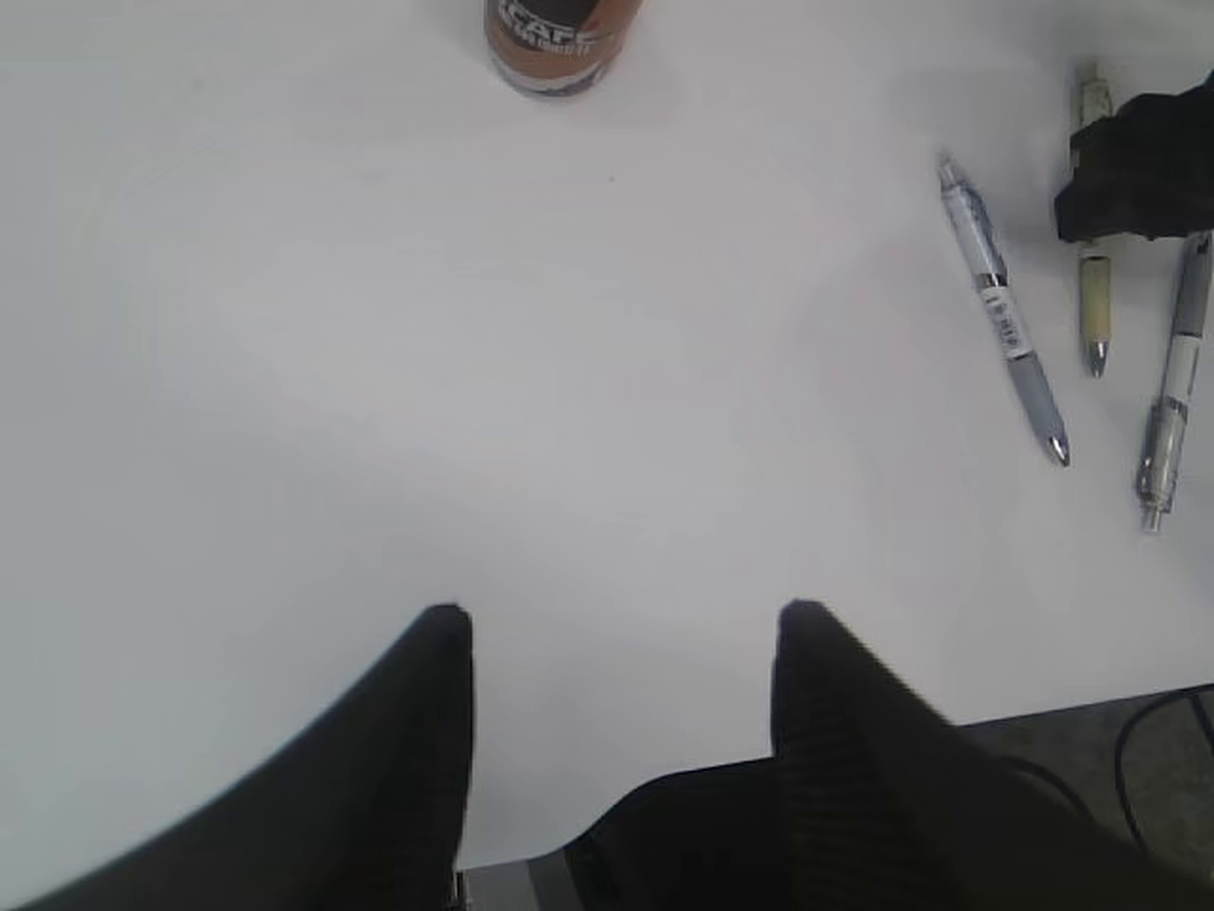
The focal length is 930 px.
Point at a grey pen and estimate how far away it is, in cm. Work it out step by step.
Pixel: (968, 213)
Edge pixels: (945, 155), (1064, 465)
Apparent size = sqrt((1064 - 945)**2 + (465 - 155)**2) = 332 px
Physical size ~ 15.4 cm
Depth = focal length * physical size / apparent size = 930 * 15.4 / 332 = 43.1 cm
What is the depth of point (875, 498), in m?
0.43
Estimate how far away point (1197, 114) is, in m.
0.34
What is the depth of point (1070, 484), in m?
0.44
